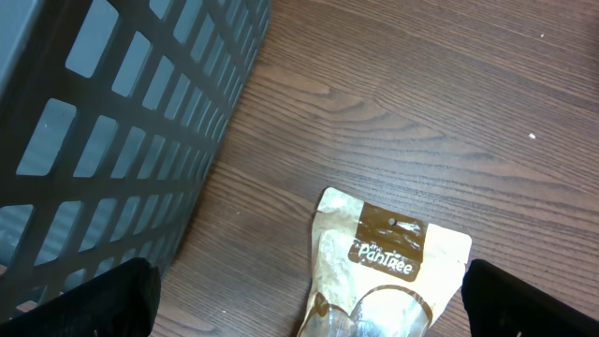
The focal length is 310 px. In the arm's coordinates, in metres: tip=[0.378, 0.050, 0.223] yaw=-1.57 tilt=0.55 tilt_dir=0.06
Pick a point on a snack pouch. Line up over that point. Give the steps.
Snack pouch: at (389, 258)
Where the gripper would land: (307, 222)
Gap right in the image ~ 0.082 m
Gap up in the image ~ -0.033 m
Image right, in the arm's axes = (cos(yaw), sin(yaw)) = (cos(-1.57), sin(-1.57)) = (0.001, -1.000)
Image up, in the arm's axes = (-sin(yaw), cos(yaw)) = (1.000, 0.001)
Move = gap right * image right + gap up * image up = 0.082 * (0.001, -1.000) + (-0.033) * (1.000, 0.001) = (-0.033, -0.082) m
New position = tip + move = (0.378, 0.050) + (-0.033, -0.082) = (0.345, -0.032) m
Length of the move = sqrt((-0.033)**2 + (-0.082)**2) = 0.088 m
Lined up before moving (within 0.02 m)? 0.088 >= 0.02, so no
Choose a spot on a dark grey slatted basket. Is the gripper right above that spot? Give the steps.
Dark grey slatted basket: at (125, 70)
Where the gripper would land: (307, 222)
Gap right in the image ~ -0.072 m
Gap up in the image ~ 0.076 m
Image right, in the arm's axes = (cos(yaw), sin(yaw)) = (cos(-1.57), sin(-1.57)) = (0.001, -1.000)
Image up, in the arm's axes = (-sin(yaw), cos(yaw)) = (1.000, 0.001)
Move = gap right * image right + gap up * image up = -0.072 * (0.001, -1.000) + 0.076 * (1.000, 0.001) = (0.076, 0.072) m
New position = tip + move = (0.378, 0.050) + (0.076, 0.072) = (0.454, 0.122) m
Length of the move = sqrt(0.076**2 + 0.072**2) = 0.105 m
Lined up (within 0.02 m)? 0.105 >= 0.02, so no
